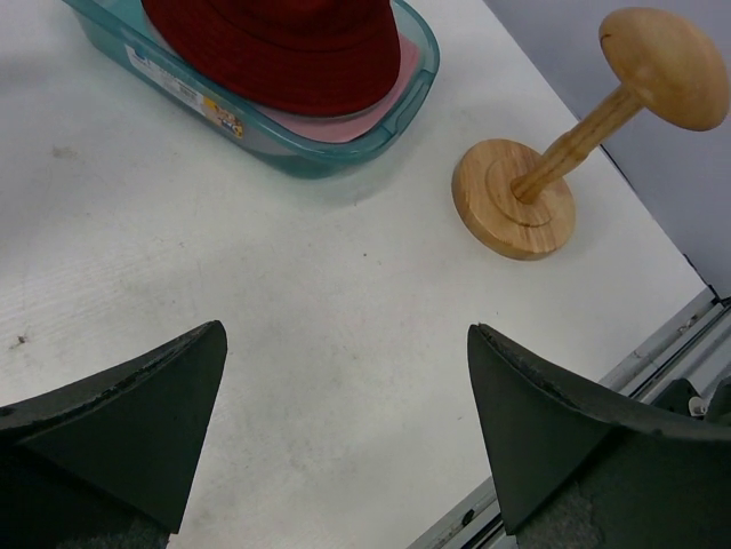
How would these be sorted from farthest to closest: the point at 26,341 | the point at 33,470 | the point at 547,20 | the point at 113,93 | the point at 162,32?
1. the point at 547,20
2. the point at 113,93
3. the point at 162,32
4. the point at 26,341
5. the point at 33,470

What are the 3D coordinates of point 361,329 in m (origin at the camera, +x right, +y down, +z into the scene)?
(-0.002, 0.047, 0.418)

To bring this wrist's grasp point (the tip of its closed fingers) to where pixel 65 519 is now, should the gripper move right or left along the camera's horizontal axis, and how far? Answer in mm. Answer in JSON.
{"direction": "left", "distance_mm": 43}

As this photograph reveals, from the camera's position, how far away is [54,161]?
39.1 cm

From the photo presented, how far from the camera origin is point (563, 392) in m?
0.087

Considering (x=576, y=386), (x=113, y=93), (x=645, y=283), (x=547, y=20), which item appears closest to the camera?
(x=576, y=386)

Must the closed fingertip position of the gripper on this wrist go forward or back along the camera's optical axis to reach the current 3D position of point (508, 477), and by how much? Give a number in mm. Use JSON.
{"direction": "back", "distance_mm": 41}

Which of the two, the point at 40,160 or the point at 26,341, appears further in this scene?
the point at 40,160

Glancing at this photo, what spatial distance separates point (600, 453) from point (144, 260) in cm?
38.9

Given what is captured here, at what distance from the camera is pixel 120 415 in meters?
0.085

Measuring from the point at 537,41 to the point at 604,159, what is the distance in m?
0.235

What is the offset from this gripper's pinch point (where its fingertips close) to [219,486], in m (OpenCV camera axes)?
(-0.103, 0.139, 0.186)

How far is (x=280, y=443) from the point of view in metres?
0.360

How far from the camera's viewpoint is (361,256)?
44.8 centimetres

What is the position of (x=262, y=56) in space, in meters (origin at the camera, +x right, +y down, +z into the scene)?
(-0.082, -0.182, 0.364)

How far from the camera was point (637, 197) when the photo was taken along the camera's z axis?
2.026 ft

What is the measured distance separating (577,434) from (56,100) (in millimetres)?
505

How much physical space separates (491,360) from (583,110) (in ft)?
2.359

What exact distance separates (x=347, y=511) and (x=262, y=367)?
0.134m

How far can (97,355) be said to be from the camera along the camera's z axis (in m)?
0.344

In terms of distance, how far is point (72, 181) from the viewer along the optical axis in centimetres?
38.9

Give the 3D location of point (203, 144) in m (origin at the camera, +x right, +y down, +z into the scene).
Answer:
(-0.157, -0.133, 0.442)

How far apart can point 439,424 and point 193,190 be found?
31.4 centimetres

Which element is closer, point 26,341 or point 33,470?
point 33,470

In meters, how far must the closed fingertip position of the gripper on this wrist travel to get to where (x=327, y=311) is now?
0.268

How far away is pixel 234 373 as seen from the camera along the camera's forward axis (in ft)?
1.214

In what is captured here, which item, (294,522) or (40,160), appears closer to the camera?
(294,522)
